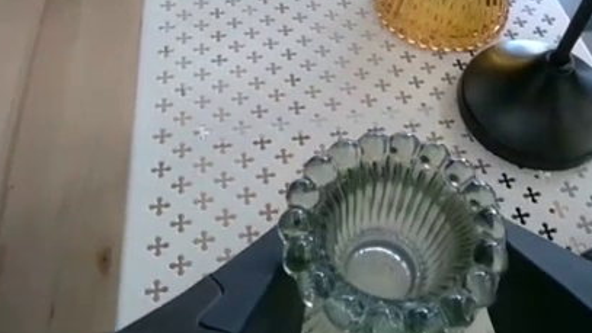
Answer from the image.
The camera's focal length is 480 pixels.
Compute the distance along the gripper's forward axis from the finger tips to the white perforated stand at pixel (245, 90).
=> 11.0 centimeters.
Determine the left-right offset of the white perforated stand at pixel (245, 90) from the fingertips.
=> Left: 5.9 centimeters.
